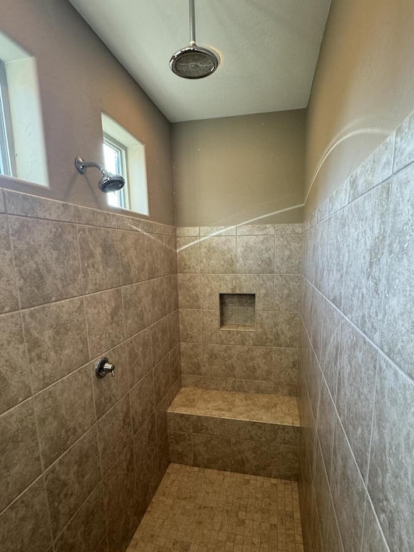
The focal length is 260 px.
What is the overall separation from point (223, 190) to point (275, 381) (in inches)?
64.7

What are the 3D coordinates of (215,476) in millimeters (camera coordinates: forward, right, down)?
(1879, 65, 1523)

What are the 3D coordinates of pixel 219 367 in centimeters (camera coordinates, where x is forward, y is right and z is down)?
(226, 11, 82)

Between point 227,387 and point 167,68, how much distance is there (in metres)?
2.27

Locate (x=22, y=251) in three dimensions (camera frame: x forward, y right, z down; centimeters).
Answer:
(90, -60, -7)

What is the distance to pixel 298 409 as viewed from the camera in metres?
1.90

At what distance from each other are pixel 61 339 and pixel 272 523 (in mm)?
1663

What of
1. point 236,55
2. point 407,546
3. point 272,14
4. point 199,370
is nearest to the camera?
point 407,546

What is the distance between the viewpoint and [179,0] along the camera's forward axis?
46.4 inches

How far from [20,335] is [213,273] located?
59.9 inches

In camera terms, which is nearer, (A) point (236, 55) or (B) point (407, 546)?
(B) point (407, 546)

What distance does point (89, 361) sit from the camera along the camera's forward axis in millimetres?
1166

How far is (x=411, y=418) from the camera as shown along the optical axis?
1.15ft

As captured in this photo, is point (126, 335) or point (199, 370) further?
point (199, 370)

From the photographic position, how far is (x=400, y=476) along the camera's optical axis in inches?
14.5

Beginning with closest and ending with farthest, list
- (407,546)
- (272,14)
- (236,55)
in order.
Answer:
(407,546), (272,14), (236,55)

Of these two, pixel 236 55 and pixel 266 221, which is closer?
pixel 236 55

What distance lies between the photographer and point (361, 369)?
56 centimetres

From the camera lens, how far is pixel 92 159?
1286mm

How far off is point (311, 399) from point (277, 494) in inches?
40.1

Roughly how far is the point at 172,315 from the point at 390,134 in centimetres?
186

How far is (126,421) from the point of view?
142cm

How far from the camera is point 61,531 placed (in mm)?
958
